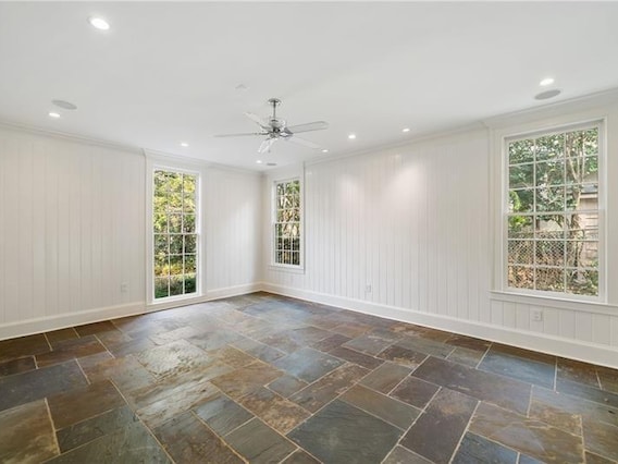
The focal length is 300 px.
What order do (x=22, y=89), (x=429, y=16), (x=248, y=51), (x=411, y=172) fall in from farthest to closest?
1. (x=411, y=172)
2. (x=22, y=89)
3. (x=248, y=51)
4. (x=429, y=16)

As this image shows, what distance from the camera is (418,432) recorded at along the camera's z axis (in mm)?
1996

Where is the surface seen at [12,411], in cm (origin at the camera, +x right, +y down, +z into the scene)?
(-219, 132, 225)

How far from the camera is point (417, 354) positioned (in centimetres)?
323

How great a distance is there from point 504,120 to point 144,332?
16.9ft

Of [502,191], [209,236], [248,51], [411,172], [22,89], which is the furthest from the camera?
[209,236]

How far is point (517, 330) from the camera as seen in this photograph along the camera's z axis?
343 cm

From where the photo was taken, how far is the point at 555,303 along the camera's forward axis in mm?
3200

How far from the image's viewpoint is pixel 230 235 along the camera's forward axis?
6.09 meters

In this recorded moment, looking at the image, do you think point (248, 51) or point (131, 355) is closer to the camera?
point (248, 51)

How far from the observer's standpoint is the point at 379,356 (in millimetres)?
3193

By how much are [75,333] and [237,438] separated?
10.5 ft

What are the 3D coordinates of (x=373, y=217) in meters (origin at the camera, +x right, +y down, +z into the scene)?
(1.03, -0.23, 4.77)

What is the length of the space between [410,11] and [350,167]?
3260 mm

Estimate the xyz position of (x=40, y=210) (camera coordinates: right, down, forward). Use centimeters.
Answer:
(-351, -28, 398)

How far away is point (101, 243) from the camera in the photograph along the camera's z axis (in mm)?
4481

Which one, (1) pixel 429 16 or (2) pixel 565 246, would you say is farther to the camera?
(2) pixel 565 246

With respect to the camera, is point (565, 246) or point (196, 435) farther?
point (565, 246)

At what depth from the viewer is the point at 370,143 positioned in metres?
4.54

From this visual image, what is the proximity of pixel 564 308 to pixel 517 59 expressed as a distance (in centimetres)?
255

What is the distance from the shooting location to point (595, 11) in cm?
183

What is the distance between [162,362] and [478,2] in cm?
388

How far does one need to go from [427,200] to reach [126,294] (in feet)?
15.5
